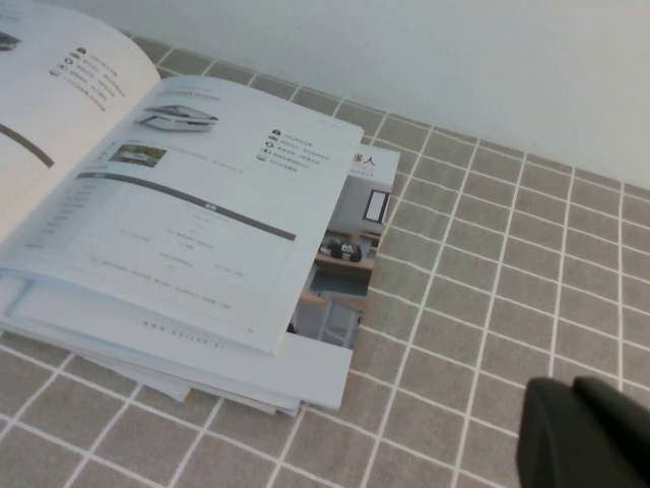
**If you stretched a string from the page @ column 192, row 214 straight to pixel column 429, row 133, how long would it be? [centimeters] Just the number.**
28.1

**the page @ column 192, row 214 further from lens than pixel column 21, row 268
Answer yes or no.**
yes

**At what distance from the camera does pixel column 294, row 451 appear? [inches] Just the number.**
14.2

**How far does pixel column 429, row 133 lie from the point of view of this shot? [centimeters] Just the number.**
62.9

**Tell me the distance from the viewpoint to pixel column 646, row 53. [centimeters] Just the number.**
53.3

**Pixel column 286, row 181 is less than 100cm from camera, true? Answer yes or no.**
yes

